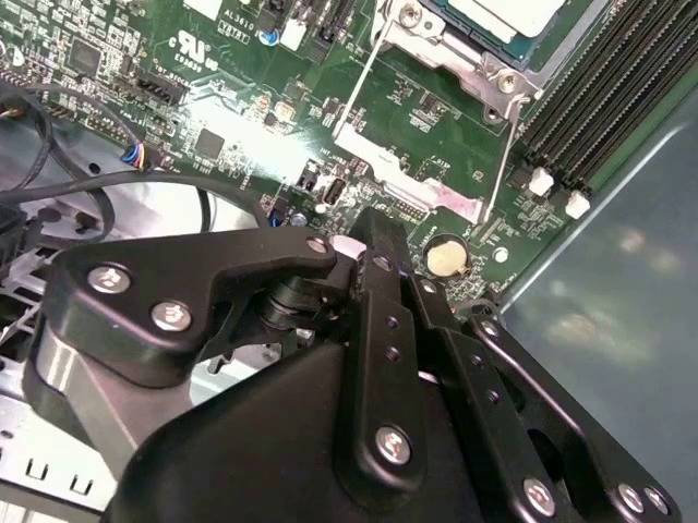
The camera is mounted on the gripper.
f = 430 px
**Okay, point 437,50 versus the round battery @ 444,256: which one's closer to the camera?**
Point 437,50 is closer.

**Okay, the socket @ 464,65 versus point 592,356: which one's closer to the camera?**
The socket @ 464,65 is closer.

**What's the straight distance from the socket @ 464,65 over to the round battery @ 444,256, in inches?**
approx 3.4 in

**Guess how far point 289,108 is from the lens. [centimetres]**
Around 18.4 cm.

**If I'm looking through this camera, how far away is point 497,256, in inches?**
Roughly 8.5 in from the viewpoint.

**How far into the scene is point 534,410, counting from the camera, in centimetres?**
10.5 cm from the camera.

